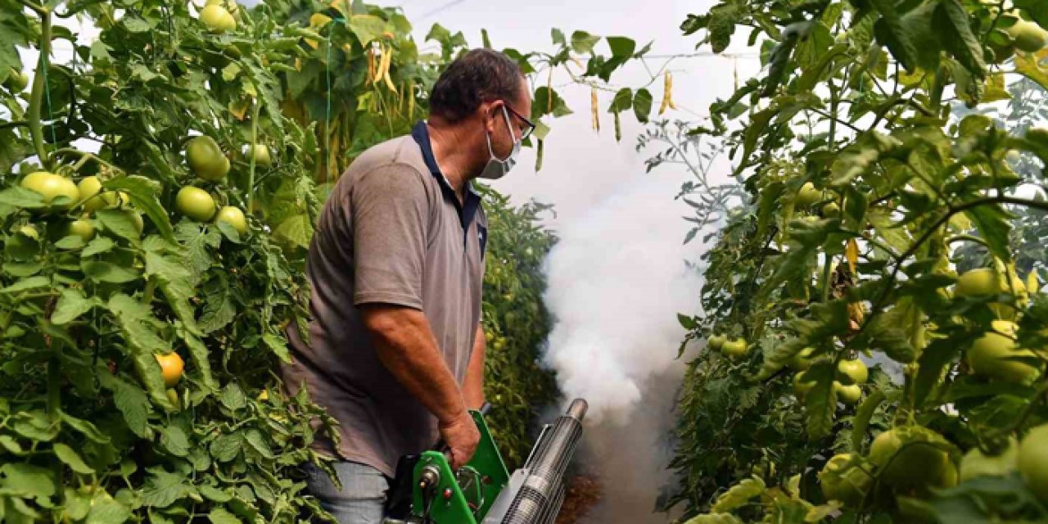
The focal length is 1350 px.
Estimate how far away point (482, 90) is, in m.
2.33
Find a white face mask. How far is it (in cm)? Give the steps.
Pixel: (494, 161)
Endpoints: (493, 179), (508, 112)
Span in pixels = √((508 - 493)² + (179 - 112)²) = 69 px
Real span ≈ 12.4 cm
Distance from the camera = focal length · real span / span in pixels = 1350 · 12.4 / 69 = 242.6 cm
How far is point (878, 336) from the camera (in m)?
1.31
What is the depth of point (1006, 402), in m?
1.25
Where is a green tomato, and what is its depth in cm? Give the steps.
Pixel: (913, 458)
Endpoints: (870, 446), (956, 470)
Span in pixels = √((956 - 870)² + (470 - 446)²) = 89 px
Real span ≈ 8.5 cm
Distance from the camera = focal length · real span / span in pixels = 1350 · 8.5 / 89 = 128.9 cm
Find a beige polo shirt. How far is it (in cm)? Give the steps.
Pixel: (399, 268)
Endpoints: (358, 459), (420, 123)
Span in pixels = √((420 - 358)² + (459 - 123)²) = 342 px
Real span ≈ 54.7 cm
Distance from the camera = focal length · real span / span in pixels = 1350 · 54.7 / 342 = 215.9 cm
